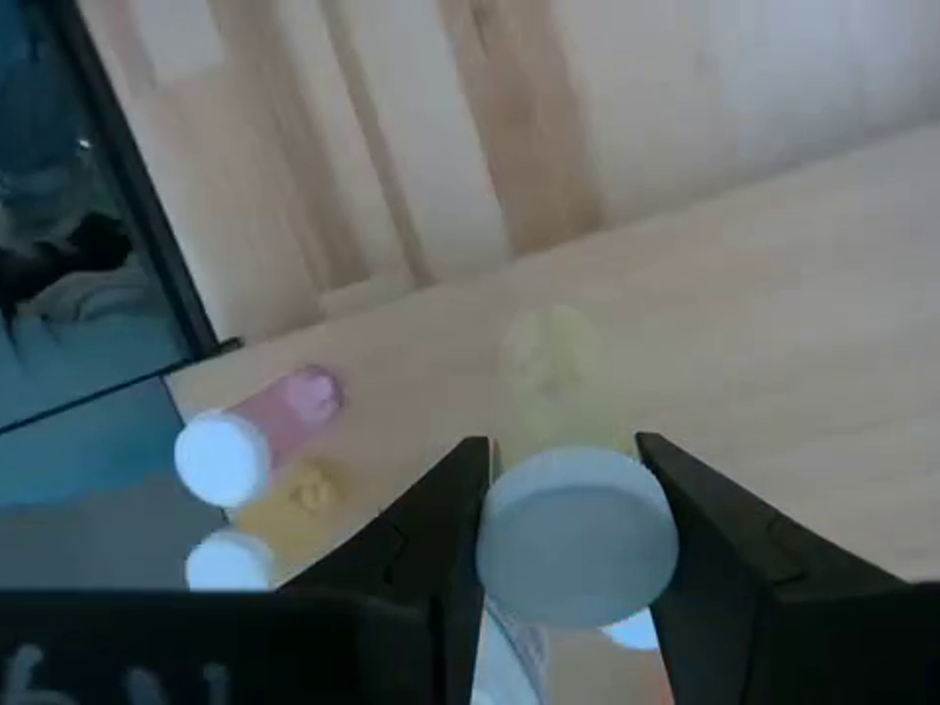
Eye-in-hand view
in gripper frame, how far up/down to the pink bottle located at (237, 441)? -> For the arm to point straight at the pink bottle located at (237, 441), its up/down shift in the gripper frame is 2.5 cm down.
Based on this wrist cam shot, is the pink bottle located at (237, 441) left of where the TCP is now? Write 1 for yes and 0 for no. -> 1
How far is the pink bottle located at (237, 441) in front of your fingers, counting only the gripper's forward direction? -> Along the gripper's pointing direction, the pink bottle located at (237, 441) lies ahead of the fingertips by 5.6 cm.
